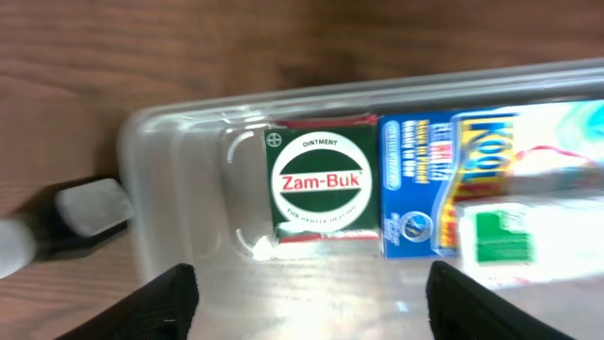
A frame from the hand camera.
Q1. Aligning with the green Zam-Buk box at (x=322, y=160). Lateral correction? Vertical correction, in inches?
A1. 0.4 inches right / 0.1 inches up.

Q2. Which side of the fingers is the white cap on, and how far over, in inches?
A2. 5.8 inches left.

Q3. How far must the jaws travel forward to reach the level of the white cap, in inches?
A3. 2.1 inches.

Q4. how far do the fingers have to go forward to get to the green Zam-Buk box
(in inches)
A4. 3.4 inches.

